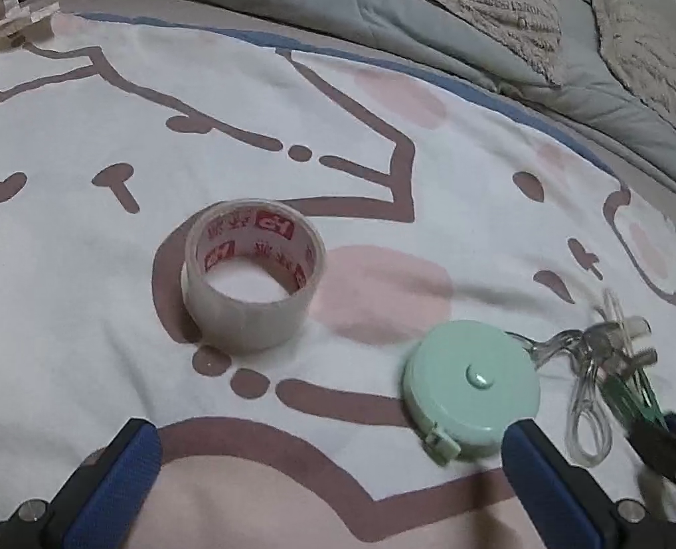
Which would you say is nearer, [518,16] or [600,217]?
[600,217]

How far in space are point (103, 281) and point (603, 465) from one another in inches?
7.89

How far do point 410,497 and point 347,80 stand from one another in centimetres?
24.1

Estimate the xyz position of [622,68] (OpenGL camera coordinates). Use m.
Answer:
(0.488, 0.367, -0.512)

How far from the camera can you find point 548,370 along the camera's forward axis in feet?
0.492

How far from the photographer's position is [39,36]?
0.739 feet

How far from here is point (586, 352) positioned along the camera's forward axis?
16.2 centimetres

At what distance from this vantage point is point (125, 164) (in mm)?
168

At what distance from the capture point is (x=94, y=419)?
94 millimetres

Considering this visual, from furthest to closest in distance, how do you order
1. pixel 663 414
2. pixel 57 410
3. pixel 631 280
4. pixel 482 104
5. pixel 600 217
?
pixel 482 104 > pixel 600 217 > pixel 631 280 > pixel 663 414 > pixel 57 410

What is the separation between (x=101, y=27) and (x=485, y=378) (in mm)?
362

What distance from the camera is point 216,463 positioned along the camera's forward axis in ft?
0.320

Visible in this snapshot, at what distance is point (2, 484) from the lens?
70 mm

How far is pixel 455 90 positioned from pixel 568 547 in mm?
295

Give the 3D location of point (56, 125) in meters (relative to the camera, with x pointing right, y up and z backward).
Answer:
(-0.154, 0.087, -0.176)

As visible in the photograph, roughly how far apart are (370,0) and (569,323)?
1.568 ft

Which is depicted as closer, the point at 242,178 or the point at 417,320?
the point at 417,320

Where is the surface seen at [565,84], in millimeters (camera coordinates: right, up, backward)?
(339, 291, -496)

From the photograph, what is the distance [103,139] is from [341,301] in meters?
0.148

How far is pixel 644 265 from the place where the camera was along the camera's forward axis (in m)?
0.237

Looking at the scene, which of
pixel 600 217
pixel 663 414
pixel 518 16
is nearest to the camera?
pixel 663 414

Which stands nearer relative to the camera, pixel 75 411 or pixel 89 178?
pixel 75 411

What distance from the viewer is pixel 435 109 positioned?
25.4 cm
